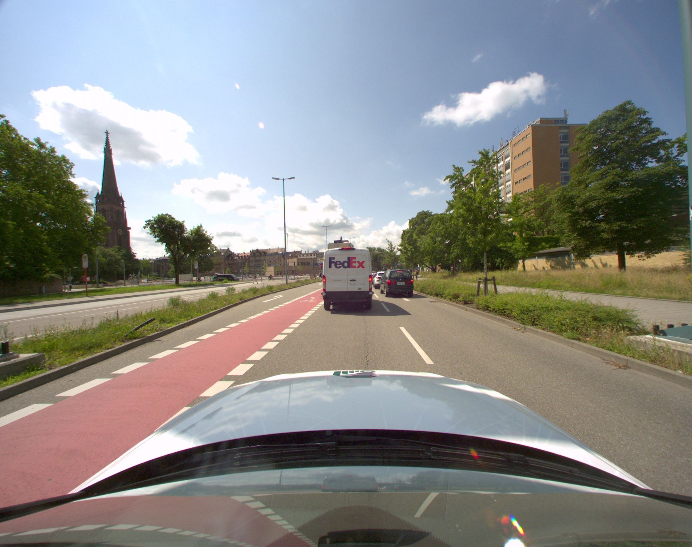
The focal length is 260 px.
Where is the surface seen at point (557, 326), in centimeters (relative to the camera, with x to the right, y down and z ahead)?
(458, 120, 574)

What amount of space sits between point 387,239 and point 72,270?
4675 centimetres

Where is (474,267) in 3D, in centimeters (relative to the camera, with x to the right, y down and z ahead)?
(2176, -83, 4565)

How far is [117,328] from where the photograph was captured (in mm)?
6384

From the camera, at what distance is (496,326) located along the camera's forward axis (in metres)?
7.08

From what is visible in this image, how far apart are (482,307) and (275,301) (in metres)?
10.4

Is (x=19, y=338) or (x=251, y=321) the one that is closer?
(x=19, y=338)

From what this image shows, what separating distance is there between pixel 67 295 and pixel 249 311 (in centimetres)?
2451

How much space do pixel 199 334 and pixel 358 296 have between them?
17.5 ft

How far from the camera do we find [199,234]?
1613 inches

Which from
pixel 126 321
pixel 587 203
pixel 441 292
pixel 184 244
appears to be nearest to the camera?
pixel 126 321

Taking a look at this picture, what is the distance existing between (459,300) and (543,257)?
31.7 meters

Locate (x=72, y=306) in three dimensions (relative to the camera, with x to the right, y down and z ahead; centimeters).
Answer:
(-1890, 231, 1760)

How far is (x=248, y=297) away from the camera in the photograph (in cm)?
1527

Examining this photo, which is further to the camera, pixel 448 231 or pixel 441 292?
pixel 448 231

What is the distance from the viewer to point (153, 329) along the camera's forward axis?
21.4 feet

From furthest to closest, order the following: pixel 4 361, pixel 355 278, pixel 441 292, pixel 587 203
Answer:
pixel 587 203 → pixel 441 292 → pixel 355 278 → pixel 4 361

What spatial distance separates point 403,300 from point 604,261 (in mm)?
26644

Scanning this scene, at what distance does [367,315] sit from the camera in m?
9.19

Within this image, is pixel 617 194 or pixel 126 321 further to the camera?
pixel 617 194

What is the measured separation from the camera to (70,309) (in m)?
16.0

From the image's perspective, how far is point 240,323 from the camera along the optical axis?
314 inches

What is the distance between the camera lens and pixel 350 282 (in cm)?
994
